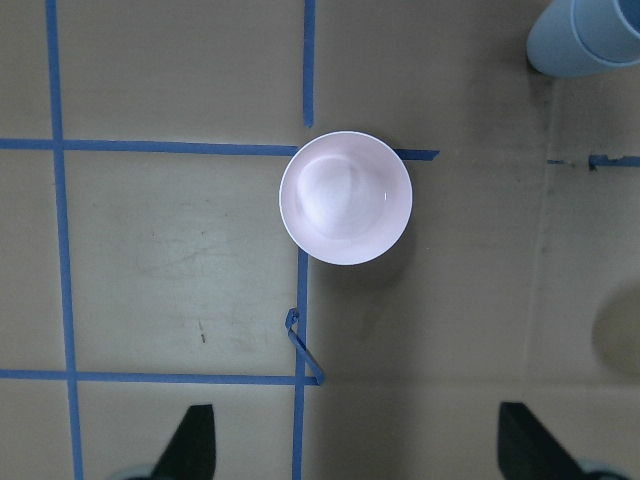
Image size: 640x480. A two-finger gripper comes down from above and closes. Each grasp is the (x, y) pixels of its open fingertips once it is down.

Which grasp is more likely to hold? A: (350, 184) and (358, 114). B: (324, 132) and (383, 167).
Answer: A

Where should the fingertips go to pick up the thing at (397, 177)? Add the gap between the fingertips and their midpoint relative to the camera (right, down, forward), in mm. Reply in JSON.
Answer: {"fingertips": [[361, 186], [408, 157]], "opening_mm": 51, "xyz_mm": [57, -64, 436]}

